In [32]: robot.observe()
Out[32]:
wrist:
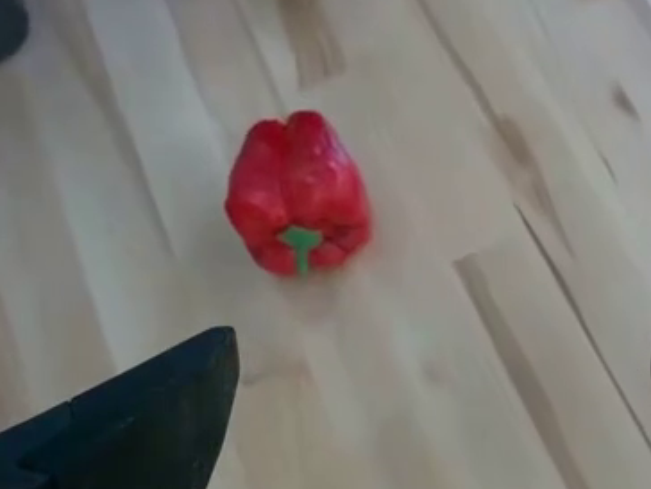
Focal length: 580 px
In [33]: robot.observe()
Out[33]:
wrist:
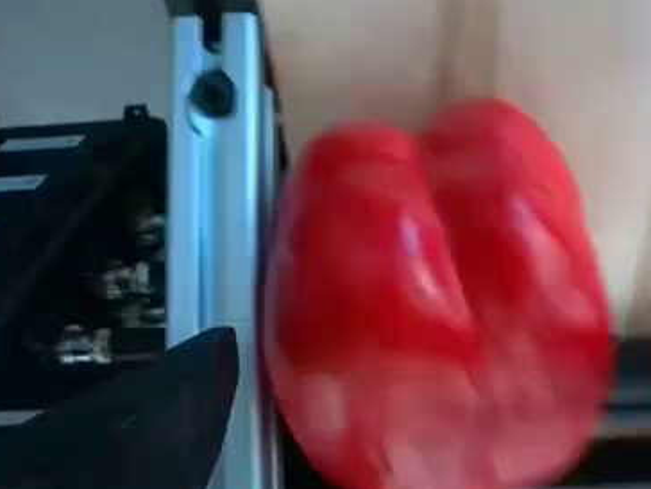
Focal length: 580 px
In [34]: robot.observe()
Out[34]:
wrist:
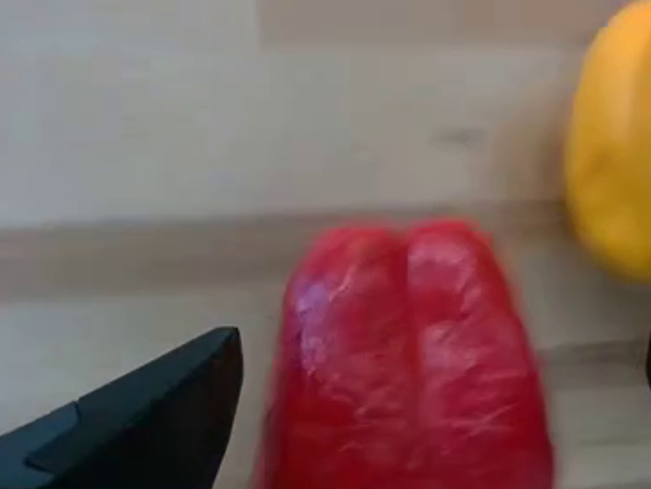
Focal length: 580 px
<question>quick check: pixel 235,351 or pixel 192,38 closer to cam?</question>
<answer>pixel 235,351</answer>
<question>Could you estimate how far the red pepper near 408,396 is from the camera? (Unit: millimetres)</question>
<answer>around 105 millimeters</answer>
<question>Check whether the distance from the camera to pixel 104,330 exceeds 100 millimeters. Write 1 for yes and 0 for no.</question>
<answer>1</answer>
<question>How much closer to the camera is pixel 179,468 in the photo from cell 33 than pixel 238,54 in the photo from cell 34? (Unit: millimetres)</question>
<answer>77 millimeters</answer>
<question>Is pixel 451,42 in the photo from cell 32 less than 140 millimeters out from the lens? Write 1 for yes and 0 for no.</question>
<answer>0</answer>
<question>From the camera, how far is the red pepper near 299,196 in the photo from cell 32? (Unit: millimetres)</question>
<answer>around 261 millimeters</answer>
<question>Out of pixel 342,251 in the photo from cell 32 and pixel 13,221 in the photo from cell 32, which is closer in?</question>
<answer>pixel 342,251 in the photo from cell 32</answer>
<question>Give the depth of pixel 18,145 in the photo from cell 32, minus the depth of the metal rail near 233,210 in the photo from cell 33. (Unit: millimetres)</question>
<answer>221 millimeters</answer>
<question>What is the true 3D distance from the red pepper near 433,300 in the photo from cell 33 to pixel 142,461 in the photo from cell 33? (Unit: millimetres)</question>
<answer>around 51 millimeters</answer>
